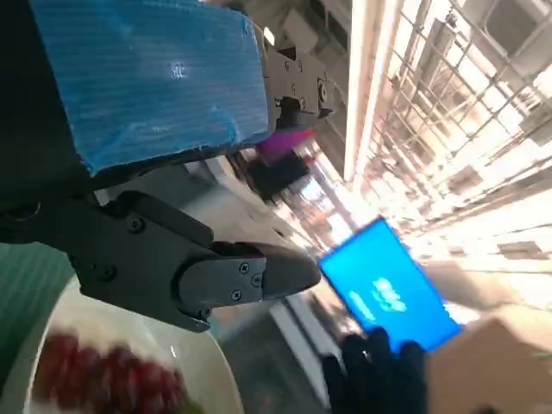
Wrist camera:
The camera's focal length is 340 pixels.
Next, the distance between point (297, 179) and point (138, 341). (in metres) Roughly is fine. 1.8 m
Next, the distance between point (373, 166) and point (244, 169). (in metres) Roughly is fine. 4.2 m
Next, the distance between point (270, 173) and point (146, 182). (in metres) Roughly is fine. 0.7 m
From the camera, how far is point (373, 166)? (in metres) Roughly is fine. 5.8 m
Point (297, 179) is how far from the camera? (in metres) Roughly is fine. 2.1 m
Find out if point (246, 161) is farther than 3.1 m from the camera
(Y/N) N
